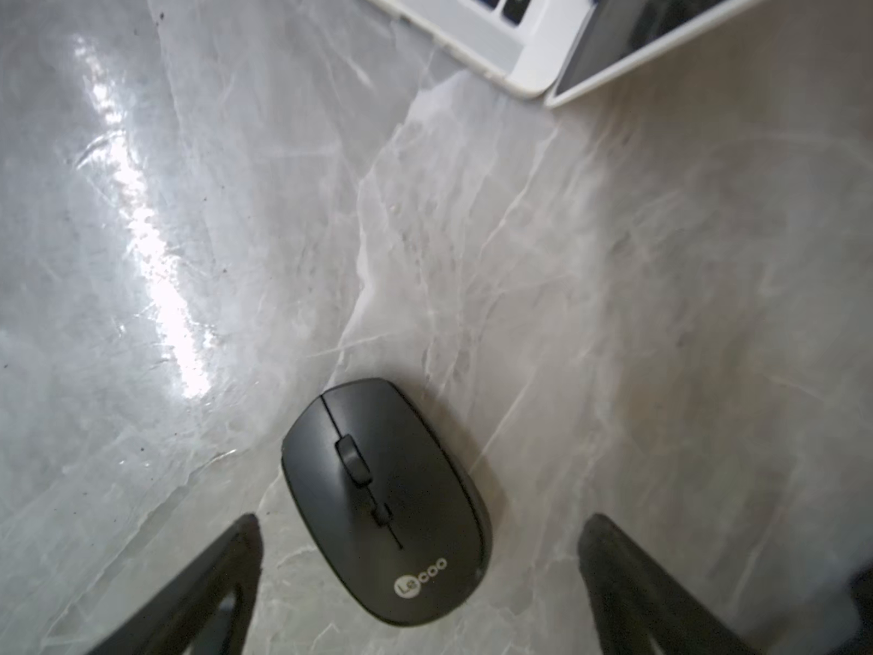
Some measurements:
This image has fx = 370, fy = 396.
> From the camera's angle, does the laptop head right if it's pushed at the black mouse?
no
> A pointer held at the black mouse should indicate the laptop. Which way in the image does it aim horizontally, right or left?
right
